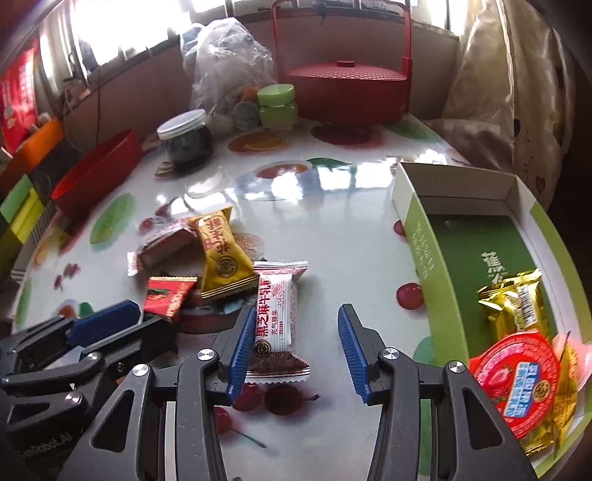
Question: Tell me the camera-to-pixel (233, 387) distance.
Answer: 6.8 centimeters

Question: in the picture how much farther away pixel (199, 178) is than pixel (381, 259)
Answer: 9.0 centimeters

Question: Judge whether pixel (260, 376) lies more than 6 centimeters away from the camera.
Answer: yes

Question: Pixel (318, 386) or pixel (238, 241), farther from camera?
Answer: pixel (238, 241)

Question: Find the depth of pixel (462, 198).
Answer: 16.5 centimeters

